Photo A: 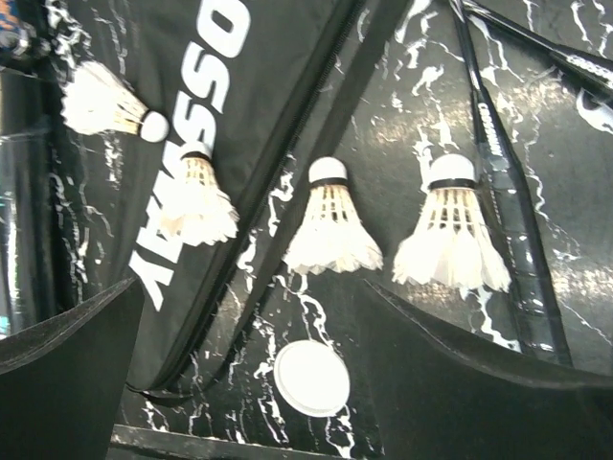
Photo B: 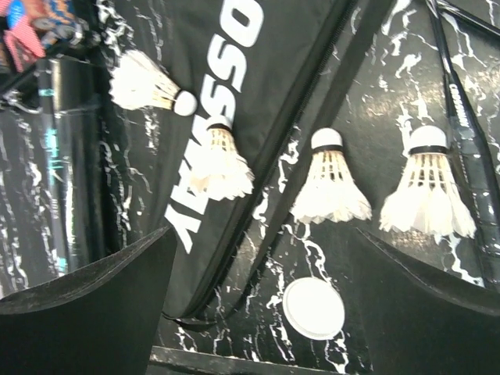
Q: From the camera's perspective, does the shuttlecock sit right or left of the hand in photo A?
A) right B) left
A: A
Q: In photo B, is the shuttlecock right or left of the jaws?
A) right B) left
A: A
